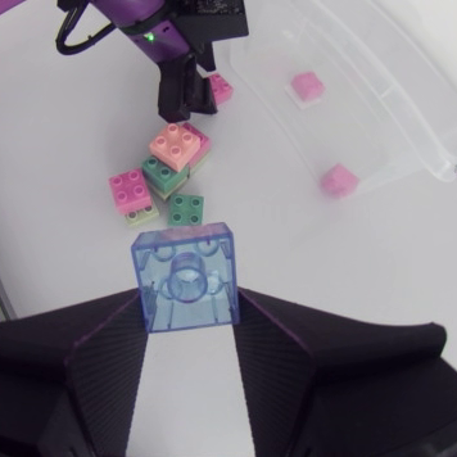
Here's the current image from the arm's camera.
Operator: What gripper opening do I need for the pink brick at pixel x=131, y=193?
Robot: 3.1 cm
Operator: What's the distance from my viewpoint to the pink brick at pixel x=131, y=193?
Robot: 25.1 cm
